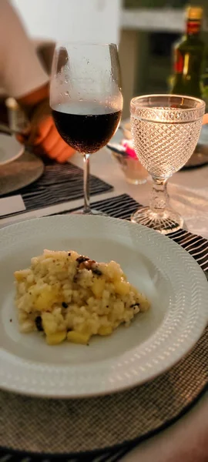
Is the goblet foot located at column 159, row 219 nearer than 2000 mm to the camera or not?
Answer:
yes
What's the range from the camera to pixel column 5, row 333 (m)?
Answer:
roughly 0.655 m
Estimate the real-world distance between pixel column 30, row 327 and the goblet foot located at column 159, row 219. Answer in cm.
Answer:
roughly 27.6 cm
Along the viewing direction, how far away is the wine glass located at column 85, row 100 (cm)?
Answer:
roughly 84.6 cm
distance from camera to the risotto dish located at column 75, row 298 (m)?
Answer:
roughly 0.653 m
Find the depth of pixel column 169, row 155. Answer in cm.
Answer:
roughly 83.8 cm
